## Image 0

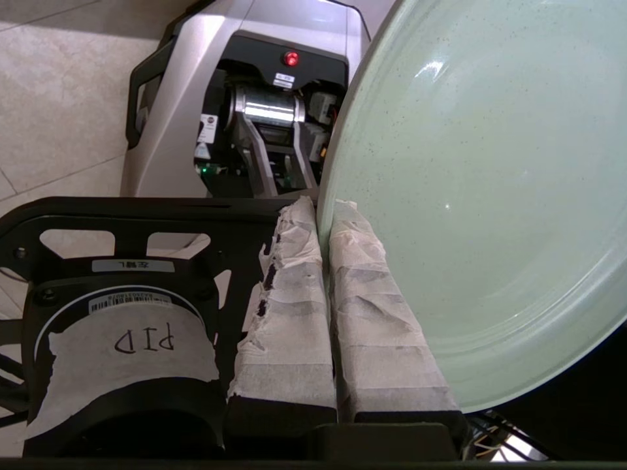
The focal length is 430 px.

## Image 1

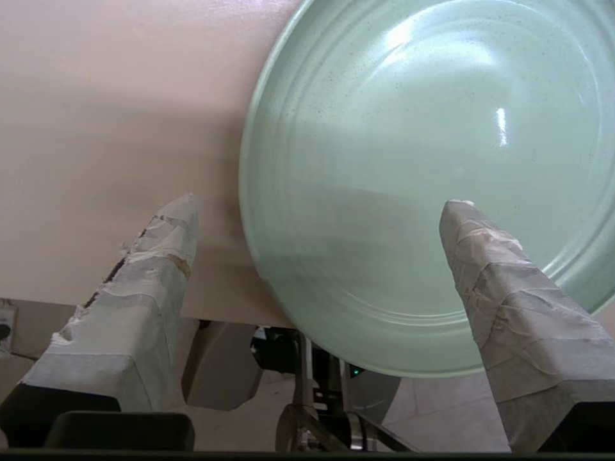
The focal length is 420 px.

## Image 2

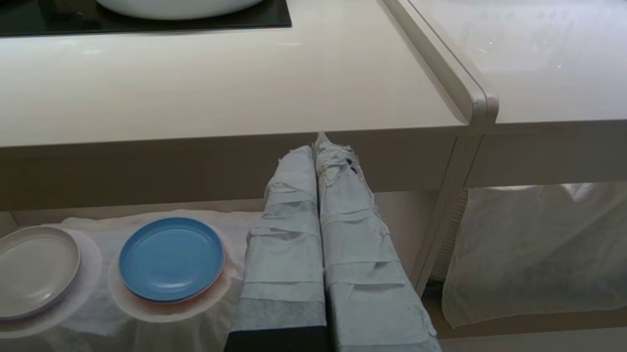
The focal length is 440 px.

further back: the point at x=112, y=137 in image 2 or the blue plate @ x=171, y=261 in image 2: blue plate @ x=171, y=261 in image 2
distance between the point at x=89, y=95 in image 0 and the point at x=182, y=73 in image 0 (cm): 32
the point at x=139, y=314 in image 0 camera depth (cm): 19
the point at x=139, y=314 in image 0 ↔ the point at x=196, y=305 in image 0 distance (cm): 4
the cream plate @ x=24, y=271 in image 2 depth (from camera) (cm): 78
